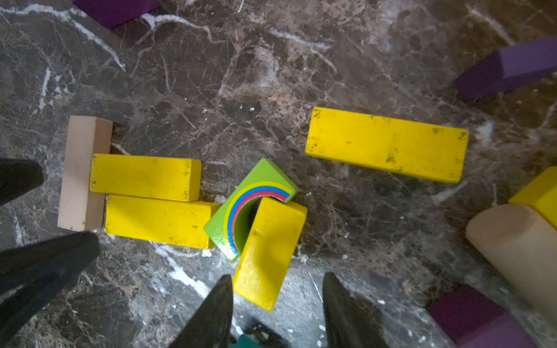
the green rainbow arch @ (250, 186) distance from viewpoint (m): 0.121
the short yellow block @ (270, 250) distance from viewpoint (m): 0.118
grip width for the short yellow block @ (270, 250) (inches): 1.1
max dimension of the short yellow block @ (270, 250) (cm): 6.0
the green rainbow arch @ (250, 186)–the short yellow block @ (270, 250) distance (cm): 3.8
